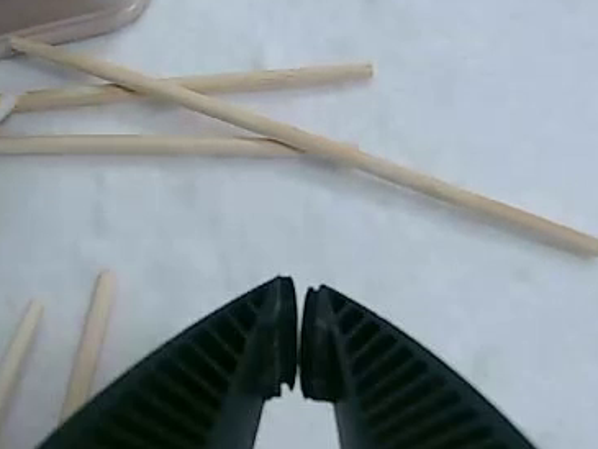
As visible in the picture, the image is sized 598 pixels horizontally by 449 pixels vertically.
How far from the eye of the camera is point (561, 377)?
0.19m

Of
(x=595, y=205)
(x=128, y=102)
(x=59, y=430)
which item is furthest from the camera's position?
(x=128, y=102)

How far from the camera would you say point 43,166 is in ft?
0.78

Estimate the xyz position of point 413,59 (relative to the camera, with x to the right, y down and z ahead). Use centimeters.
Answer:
(3.6, -5.2, 23.2)

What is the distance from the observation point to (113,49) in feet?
0.82

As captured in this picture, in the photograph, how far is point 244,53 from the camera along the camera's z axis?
24.2 cm

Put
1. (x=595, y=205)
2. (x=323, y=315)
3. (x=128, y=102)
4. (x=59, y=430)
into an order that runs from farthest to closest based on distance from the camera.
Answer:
1. (x=128, y=102)
2. (x=595, y=205)
3. (x=323, y=315)
4. (x=59, y=430)

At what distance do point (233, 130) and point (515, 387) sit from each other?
11.4 centimetres

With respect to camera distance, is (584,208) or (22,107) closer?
(584,208)

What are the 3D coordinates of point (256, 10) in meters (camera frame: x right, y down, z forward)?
(-0.014, -0.072, 0.248)

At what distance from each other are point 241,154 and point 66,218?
57 millimetres

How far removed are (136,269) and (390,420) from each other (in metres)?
0.14

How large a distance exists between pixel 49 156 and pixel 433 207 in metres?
0.12

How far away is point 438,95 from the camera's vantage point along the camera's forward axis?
0.23 m

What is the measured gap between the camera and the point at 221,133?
0.764ft

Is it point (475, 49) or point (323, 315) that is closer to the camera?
point (323, 315)

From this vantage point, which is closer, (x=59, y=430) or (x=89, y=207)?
(x=59, y=430)

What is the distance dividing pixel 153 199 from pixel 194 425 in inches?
5.41

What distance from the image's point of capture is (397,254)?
209 millimetres

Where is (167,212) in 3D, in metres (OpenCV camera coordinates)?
(-0.039, -0.004, 0.225)

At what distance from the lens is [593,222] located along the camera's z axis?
20.4cm

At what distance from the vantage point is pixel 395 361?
11.3 cm

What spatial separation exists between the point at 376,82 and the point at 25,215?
0.380 ft
